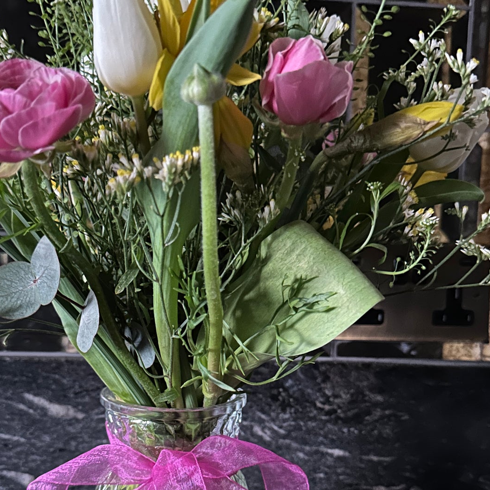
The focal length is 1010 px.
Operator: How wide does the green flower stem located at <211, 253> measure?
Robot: 0.6 centimeters
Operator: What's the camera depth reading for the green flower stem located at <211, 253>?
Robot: 44.4 centimeters
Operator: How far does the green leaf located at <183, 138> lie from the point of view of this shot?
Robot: 44.8 centimeters
